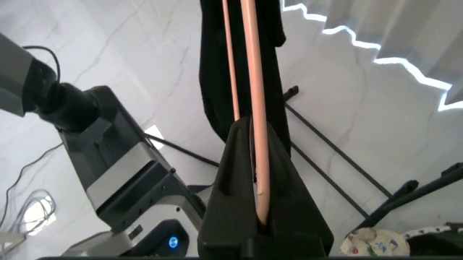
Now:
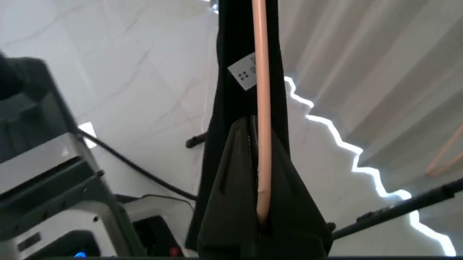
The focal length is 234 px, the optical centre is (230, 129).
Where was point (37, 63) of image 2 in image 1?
[103, 89]
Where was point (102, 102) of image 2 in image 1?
[159, 106]
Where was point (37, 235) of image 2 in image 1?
[139, 226]
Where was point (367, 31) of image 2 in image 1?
out of view
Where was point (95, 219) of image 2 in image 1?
[177, 210]
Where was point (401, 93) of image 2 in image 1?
out of view
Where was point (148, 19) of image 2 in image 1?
[180, 16]
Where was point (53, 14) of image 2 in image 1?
[102, 39]
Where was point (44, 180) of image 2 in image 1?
[133, 184]
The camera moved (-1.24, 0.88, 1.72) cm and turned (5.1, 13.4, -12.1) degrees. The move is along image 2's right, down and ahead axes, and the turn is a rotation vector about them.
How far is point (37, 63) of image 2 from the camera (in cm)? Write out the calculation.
Match in image 1: (103, 89)
Lens distortion: small
Without the rotation = (103, 89) rotated by (-5.1, -13.4, 12.1) degrees = (36, 69)
Shift in y = 69 - 63 = 6 px, too small to triangulate
Depth: about 44.0 cm
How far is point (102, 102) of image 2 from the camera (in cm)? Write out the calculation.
Match in image 1: (159, 106)
Lens distortion: small
Without the rotation = (159, 106) rotated by (-5.1, -13.4, 12.1) degrees = (100, 104)
Shift in x = 100 - 102 = -2 px, too small to triangulate
Depth: about 131.1 cm
